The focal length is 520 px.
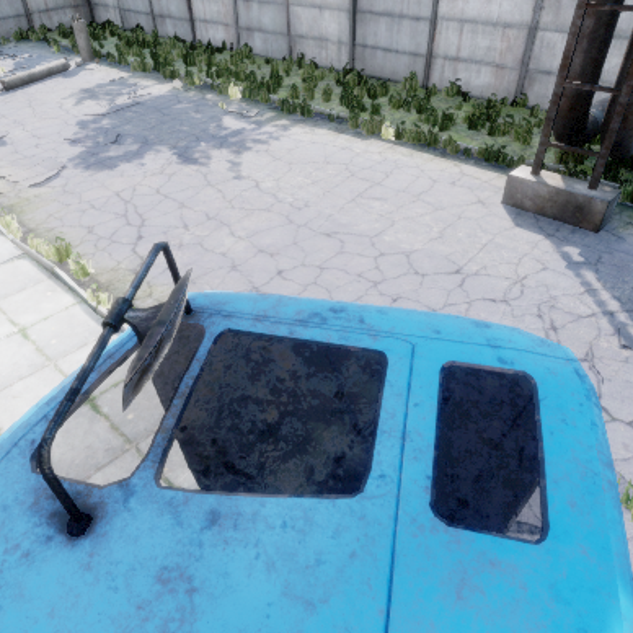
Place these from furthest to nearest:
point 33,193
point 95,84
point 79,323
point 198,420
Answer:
point 95,84 > point 33,193 > point 79,323 > point 198,420

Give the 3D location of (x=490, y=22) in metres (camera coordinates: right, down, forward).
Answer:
(4.57, -7.83, 14.36)

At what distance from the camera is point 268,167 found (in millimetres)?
11847

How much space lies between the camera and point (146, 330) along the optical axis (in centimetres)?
163

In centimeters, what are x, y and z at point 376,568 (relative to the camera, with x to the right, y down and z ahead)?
(17, 73, 152)

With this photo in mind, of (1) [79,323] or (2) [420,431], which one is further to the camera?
(1) [79,323]

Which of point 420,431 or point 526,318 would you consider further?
point 526,318

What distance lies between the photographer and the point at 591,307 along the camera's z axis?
7.74 metres

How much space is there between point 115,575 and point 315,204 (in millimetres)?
9343

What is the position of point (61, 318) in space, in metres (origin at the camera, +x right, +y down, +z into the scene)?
(-3.80, 0.04, 7.50)

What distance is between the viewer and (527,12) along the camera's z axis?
13.7 meters

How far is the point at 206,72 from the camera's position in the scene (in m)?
17.7

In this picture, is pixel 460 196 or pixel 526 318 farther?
pixel 460 196

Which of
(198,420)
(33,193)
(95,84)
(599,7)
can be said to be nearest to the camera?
(198,420)

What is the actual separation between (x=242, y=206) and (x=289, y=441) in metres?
7.58

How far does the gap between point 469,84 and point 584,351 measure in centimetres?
1116

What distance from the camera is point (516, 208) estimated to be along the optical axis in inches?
399

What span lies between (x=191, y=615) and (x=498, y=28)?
16.2 m

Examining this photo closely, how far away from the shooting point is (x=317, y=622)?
1.43 metres

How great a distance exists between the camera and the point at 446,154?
12.3 metres

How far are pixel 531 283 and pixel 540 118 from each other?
7.17 m

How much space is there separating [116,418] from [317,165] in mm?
7827

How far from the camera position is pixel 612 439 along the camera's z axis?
5.88m
